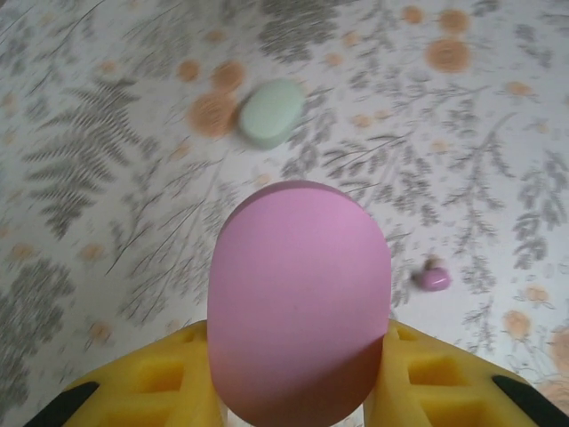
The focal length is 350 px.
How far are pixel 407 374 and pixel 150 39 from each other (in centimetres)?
37.4

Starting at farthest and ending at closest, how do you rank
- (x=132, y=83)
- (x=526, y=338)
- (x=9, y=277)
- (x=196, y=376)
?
(x=132, y=83) > (x=9, y=277) > (x=526, y=338) > (x=196, y=376)

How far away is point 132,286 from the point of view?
0.871 feet

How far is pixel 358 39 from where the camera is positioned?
1.066 feet

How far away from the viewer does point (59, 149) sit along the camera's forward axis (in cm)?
30.5

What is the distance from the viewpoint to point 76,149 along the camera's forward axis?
30.5 centimetres

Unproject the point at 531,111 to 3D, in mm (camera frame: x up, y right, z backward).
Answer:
(88, 208, -293)

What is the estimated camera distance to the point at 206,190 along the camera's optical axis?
0.29 meters

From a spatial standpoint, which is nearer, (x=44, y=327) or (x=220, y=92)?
(x=44, y=327)

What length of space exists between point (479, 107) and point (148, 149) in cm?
29.0

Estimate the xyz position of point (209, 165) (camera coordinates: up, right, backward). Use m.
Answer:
(0.042, -0.066, -0.293)

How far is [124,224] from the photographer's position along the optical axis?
281 mm

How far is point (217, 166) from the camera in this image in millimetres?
292

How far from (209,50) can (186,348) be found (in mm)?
321

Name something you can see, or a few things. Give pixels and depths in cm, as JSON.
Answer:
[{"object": "pink case", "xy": [300, 348], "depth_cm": 7.4}]

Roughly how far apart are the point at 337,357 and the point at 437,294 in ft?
0.67

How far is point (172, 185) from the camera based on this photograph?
28.9 cm

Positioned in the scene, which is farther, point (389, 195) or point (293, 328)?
point (389, 195)
